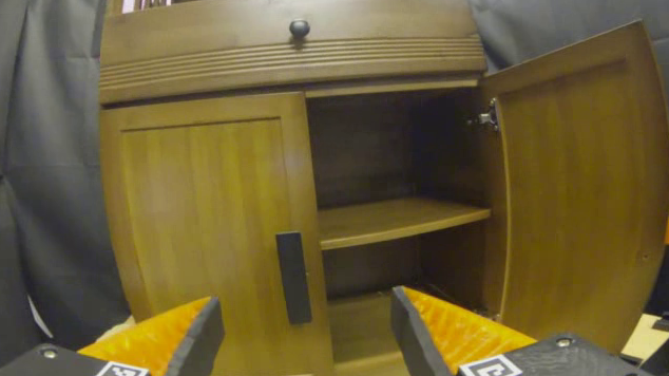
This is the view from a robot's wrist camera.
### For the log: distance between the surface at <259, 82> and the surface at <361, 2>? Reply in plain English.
distance from the surface at <259, 82> to the surface at <361, 2> is roughly 14.9 cm

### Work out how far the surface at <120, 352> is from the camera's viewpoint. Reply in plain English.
The surface at <120, 352> sits 8.5 cm from the camera.

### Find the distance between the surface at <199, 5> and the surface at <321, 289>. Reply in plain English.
As the crow flies, the surface at <199, 5> to the surface at <321, 289> is 37.4 cm.

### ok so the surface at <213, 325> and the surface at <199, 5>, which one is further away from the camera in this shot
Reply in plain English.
Between the surface at <213, 325> and the surface at <199, 5>, the one lying at greater depth is the surface at <199, 5>.

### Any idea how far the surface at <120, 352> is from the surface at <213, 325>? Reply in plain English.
The Euclidean distance from the surface at <120, 352> to the surface at <213, 325> measures 5.0 cm.

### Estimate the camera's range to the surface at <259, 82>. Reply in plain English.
The surface at <259, 82> appears at a camera distance of 30.9 cm.

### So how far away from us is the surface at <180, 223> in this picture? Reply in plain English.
The distance between the camera and the surface at <180, 223> comes out to 31.0 cm.

